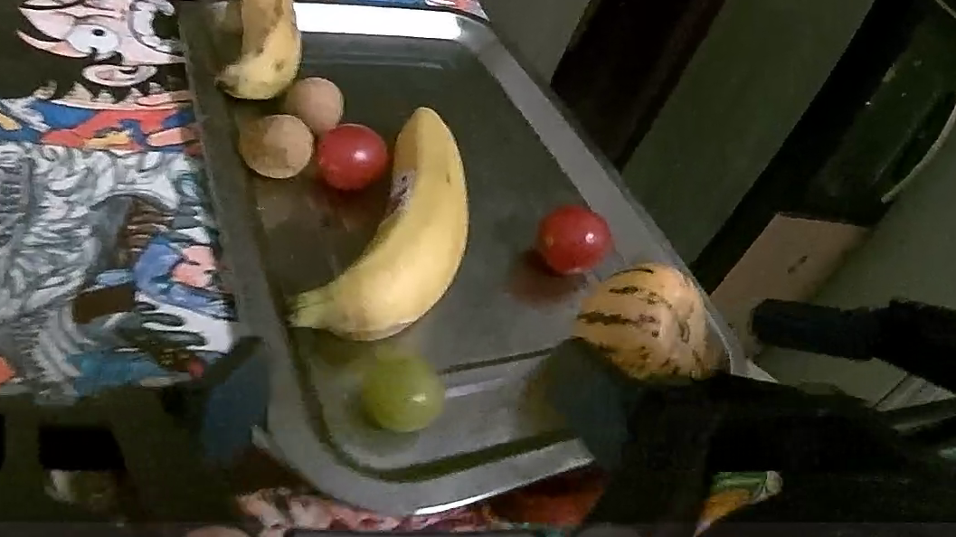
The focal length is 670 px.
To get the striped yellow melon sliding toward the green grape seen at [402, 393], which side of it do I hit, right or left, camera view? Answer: Right.
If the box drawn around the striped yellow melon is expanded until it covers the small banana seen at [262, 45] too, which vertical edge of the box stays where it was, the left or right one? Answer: Right.
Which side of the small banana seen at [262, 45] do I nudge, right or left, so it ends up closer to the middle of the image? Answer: Left.
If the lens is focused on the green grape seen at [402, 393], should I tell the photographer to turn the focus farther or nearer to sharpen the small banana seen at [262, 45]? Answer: Farther.
